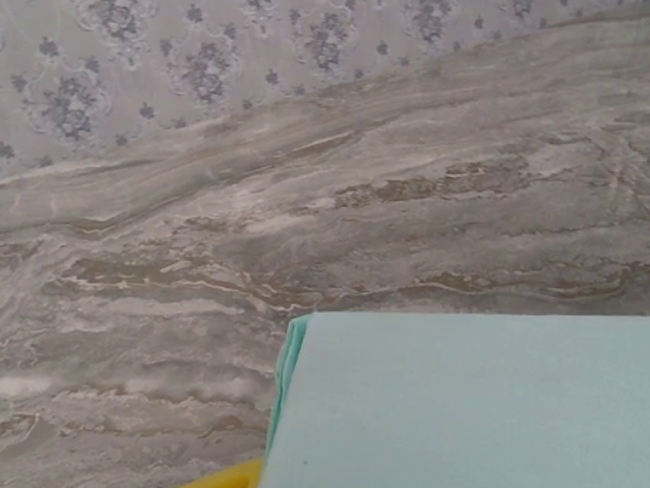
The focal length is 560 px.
Query: How far does the camera sit from the spot at [557, 381] in cm?
Result: 6.4
Query: Do you think the spot at [457, 136] or the paper box at [497, 411] is closer to the camera?
Result: paper box at [497, 411]
Query: What distance separates the spot at [489, 26] from the camera in cm?
Result: 59.7
Query: In terms of distance to the camera, which is greater: the spot at [420, 44] or the spot at [255, 197]?
Result: spot at [420, 44]
Query: Guess how far the spot at [576, 189] is from the lens. Report lengths in cm.
Result: 31.8
Query: Estimate how far from the lens the spot at [326, 277] is. Report lengths in cm.
Result: 27.0
Query: What's the length of the vector from the paper box at [497, 411] to the spot at [557, 381] in cm?
Result: 0.9
